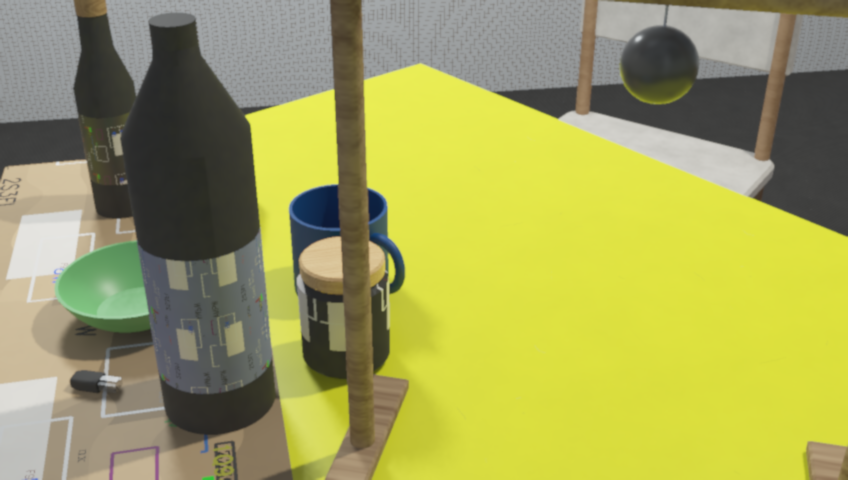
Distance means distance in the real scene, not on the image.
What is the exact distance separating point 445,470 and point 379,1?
2646 millimetres

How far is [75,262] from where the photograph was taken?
2.986 ft

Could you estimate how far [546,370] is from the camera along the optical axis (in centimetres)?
83.4

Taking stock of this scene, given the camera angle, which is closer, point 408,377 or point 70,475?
point 70,475

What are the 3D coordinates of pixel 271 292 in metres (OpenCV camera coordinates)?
(-0.143, 0.049, 0.937)

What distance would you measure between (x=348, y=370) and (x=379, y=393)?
9.3 cm

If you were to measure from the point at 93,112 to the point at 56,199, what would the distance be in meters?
0.148

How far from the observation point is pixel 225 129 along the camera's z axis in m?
0.661

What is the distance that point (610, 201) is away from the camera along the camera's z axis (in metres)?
1.096

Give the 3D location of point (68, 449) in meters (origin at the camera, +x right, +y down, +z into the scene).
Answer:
(-0.266, 0.157, 0.749)

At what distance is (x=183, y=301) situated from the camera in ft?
2.306

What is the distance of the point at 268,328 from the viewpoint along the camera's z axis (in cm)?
76.5

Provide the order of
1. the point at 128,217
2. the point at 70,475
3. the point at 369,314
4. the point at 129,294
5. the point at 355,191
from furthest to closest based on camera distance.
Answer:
the point at 128,217 > the point at 129,294 > the point at 70,475 > the point at 369,314 > the point at 355,191

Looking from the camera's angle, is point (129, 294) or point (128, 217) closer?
point (129, 294)

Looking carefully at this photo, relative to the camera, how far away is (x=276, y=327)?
88.8cm

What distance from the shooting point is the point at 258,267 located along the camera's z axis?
0.727 meters

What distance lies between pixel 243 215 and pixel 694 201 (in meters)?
0.584
